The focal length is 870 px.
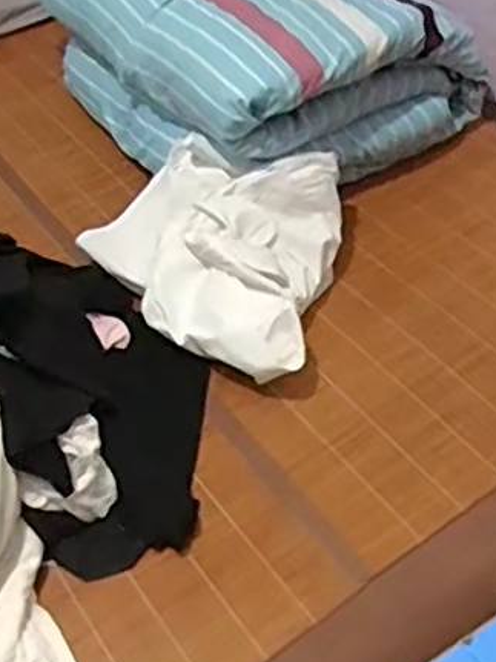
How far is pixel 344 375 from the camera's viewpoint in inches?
46.53

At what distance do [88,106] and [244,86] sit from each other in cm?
46.9

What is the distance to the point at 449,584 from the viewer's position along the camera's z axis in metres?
0.978

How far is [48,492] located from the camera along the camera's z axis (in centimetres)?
97.5

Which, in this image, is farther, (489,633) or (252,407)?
(252,407)

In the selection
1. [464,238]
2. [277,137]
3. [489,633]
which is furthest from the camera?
[464,238]

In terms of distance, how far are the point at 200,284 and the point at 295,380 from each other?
181 millimetres

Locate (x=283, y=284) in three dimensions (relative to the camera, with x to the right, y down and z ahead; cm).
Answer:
(4.6, -6.1, 115.3)

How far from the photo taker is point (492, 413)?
1117 mm

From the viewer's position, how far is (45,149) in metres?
1.580

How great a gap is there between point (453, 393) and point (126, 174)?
68.5 centimetres

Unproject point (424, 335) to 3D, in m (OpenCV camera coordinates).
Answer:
(0.240, 0.005, 1.217)

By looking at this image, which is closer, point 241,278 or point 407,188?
point 241,278

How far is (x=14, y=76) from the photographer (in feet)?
5.579

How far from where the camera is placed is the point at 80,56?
5.161 feet

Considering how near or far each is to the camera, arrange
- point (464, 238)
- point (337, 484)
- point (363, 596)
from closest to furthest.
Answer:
point (363, 596) → point (337, 484) → point (464, 238)

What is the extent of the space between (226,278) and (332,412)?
0.223m

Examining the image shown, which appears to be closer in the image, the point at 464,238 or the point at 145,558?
the point at 145,558

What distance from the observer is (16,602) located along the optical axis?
3.106 ft

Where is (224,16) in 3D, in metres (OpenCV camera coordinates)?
(-0.033, -0.457, 1.245)

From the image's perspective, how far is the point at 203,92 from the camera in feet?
3.887

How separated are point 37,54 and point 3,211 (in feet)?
1.342

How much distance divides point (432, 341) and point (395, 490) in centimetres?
24.2
